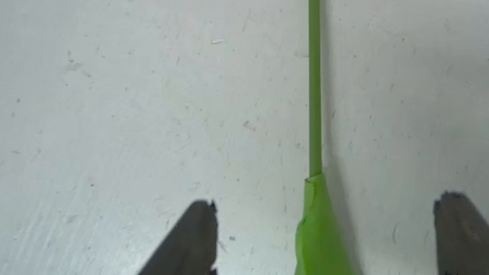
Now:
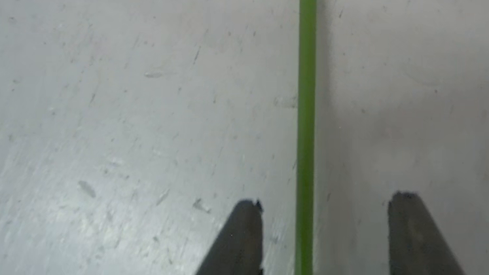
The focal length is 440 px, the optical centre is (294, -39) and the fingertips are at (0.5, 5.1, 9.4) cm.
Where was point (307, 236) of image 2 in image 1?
[318, 141]
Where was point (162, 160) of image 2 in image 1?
[224, 96]
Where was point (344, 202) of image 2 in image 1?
[342, 118]
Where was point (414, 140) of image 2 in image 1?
[389, 71]
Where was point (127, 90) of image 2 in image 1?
[200, 53]
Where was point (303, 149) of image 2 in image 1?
[313, 85]
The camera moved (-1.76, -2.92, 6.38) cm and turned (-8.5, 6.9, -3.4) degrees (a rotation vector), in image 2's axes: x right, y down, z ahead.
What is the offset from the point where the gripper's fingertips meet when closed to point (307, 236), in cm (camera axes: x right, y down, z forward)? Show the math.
In image 1: (318, 141)
Lens distortion: small
Without the rotation = (318, 141) rotated by (8.5, -6.9, 3.4) degrees = (257, 68)
Shift in y = 68 − 236 = -168 px
Pixels from centre = 68 − (-39) = 107 px
Depth = (focal length × move down − pixels from centre × move ahead) / shift = (440 × (-2.92) − 107 × 6.38) / (-168) = (-1284.8 − 682.66) / (-168) = -1967.46 / (-168) = 11.7 cm
Right of the camera ≈ 0.3 cm
Down from the camera ≈ 6.8 cm
From the fingertips = (right, down, depth) − fingertips = (0.3, 6.8, 11.7) − (0.5, 5.1, 9.4) = (-0.2, 1.7, 2.3) cm
Would the fingertips close on that exact spot? no
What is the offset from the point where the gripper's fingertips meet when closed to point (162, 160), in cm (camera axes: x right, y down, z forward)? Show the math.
In image 1: (224, 96)
Lens distortion: small
Without the rotation = (224, 96) rotated by (8.5, -6.9, 3.4) degrees = (166, 24)
Shift in y = 24 − 160 = -136 px
Pixels from centre = 24 − (-39) = 63 px
Depth = (focal length × move down − pixels from centre × move ahead) / shift = (440 × (-2.92) − 63 × 6.38) / (-136) = (-1284.8 − 401.94) / (-136) = -1686.74 / (-136) = 12.4 cm
Right of the camera ≈ -3.8 cm
Down from the camera ≈ 5.2 cm
From the fingertips = (right, down, depth) − fingertips = (-3.8, 5.2, 12.4) − (0.5, 5.1, 9.4) = (-4.3, 0.1, 3.0) cm
Would the fingertips close on that exact spot? no
